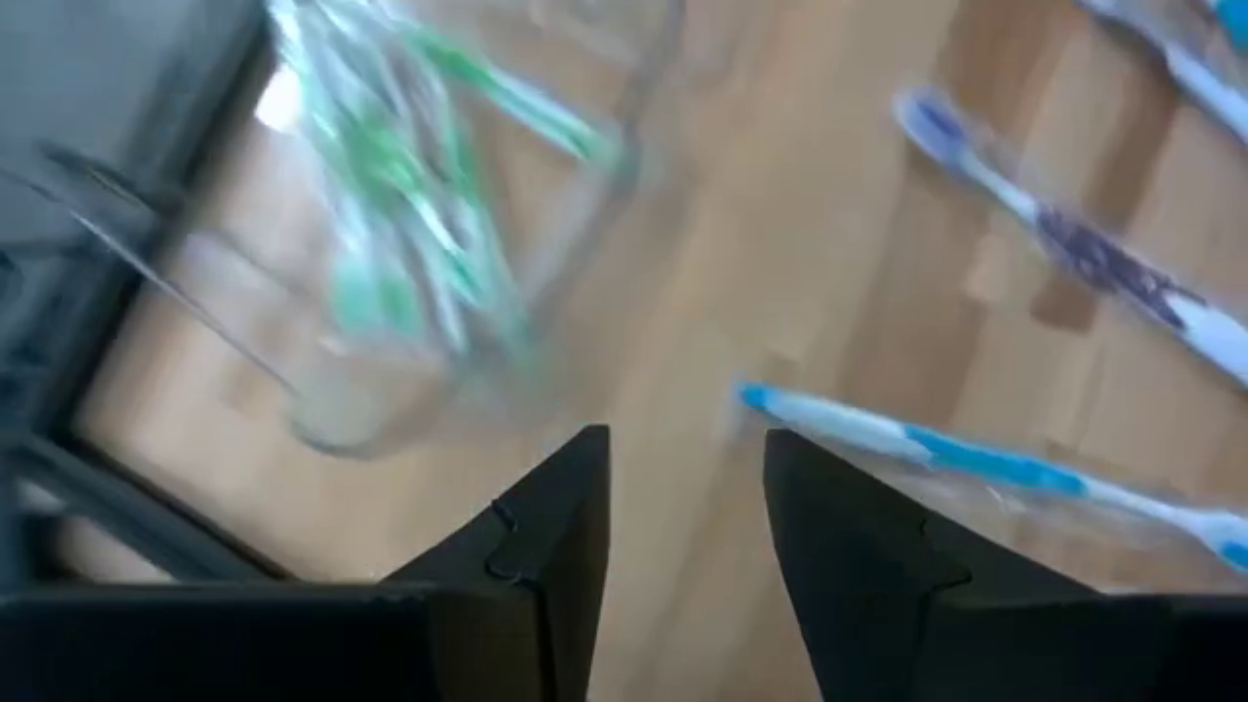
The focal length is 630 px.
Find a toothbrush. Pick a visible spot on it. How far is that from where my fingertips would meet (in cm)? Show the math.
Where the fingertips would meet: pixel (686, 466), depth: about 11.0 cm
Toothbrush: pixel (1081, 250), depth: about 22.4 cm
Forward = object depth - fingertip depth = 22.4 - 11.0 = 11.4 cm
Right of the fingertips: about 15.2 cm
Down from the fingertips: about -5.7 cm
Total distance = sqrt(forward^2 + right^2 + down^2) = sqrt(11.4^2 + 15.2^2 + (-5.7)^2) = 19.8 cm
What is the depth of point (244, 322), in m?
0.288
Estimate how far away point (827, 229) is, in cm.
24.7
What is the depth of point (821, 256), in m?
0.245
